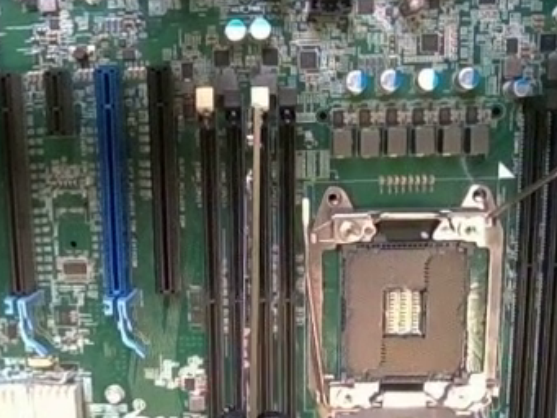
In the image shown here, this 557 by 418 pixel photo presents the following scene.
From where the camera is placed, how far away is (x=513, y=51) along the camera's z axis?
25.9 cm

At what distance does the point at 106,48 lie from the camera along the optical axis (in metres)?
0.252

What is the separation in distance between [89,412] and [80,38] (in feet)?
0.515

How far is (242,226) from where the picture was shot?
25.9 centimetres

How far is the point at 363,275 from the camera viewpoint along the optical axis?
0.867 ft

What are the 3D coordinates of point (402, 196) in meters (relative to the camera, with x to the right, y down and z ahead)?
(0.048, -0.004, 0.264)

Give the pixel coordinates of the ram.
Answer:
[255,240]

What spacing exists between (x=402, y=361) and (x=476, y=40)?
129mm

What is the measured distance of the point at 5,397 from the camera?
0.833 ft

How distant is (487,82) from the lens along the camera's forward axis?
26.1cm

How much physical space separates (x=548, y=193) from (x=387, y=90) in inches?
3.00

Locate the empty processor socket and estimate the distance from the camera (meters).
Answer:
(405, 314), 0.267 meters

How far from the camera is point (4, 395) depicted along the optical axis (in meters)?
0.254

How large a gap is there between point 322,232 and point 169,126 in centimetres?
7.4

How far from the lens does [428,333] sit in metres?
0.268

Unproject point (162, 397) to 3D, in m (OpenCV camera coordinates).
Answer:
(-0.050, 0.081, 0.268)
